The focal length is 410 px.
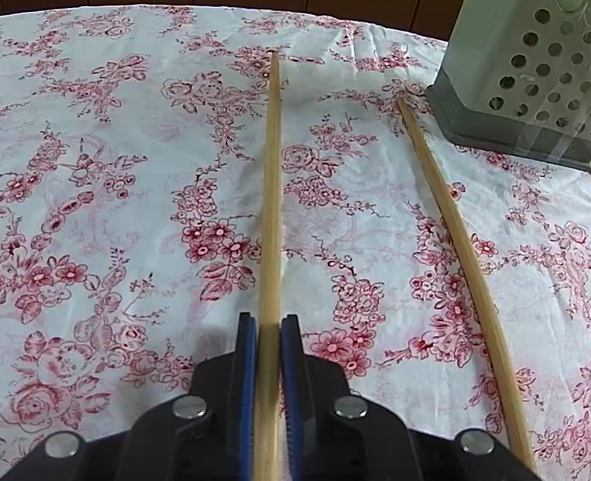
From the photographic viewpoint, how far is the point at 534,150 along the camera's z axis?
22.8 centimetres

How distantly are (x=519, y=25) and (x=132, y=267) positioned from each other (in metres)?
0.206

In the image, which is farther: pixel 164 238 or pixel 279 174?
pixel 279 174

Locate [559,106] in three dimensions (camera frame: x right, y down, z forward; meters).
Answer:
(0.160, -0.078, 0.200)

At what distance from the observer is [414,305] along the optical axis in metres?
0.151

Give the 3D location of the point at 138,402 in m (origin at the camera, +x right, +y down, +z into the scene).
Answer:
(-0.047, 0.050, 0.112)

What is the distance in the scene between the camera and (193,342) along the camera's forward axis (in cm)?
12.8

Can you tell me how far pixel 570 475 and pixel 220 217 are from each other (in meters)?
0.177

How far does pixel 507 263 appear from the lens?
0.172 meters

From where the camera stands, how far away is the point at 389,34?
0.994ft

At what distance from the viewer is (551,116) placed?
20.6 cm

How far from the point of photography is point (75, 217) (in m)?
0.149

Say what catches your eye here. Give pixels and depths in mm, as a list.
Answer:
- bamboo chopstick [271,194]: 170 mm
- grey-green perforated utensil holder [561,59]: 173 mm
- table [1,194]: 148 mm

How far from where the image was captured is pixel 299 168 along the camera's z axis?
186 millimetres

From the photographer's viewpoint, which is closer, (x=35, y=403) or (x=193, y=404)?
(x=193, y=404)

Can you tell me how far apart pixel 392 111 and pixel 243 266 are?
0.139 metres

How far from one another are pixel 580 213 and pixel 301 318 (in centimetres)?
19.0

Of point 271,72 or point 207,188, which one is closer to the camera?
point 207,188
